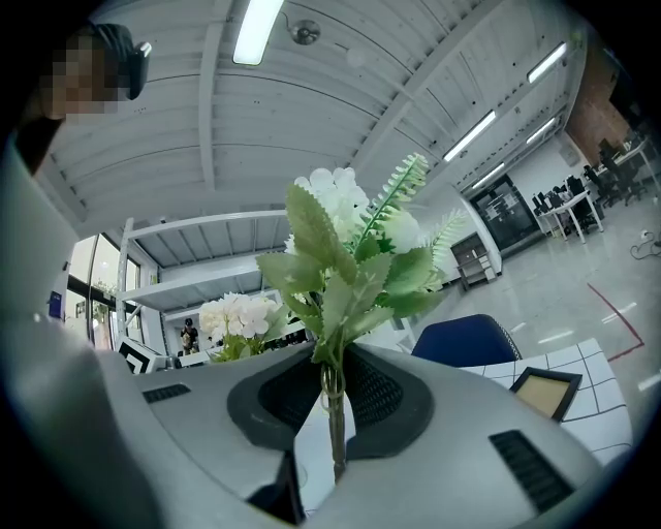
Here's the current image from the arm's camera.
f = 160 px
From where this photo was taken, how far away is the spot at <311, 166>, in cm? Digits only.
200.7
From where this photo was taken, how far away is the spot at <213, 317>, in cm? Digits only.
17.1
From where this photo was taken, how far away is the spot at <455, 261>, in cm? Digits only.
355.2
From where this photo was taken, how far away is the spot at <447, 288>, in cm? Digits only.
361.8
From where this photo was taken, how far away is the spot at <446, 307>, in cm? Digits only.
280.4
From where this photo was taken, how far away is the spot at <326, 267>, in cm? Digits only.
8.9
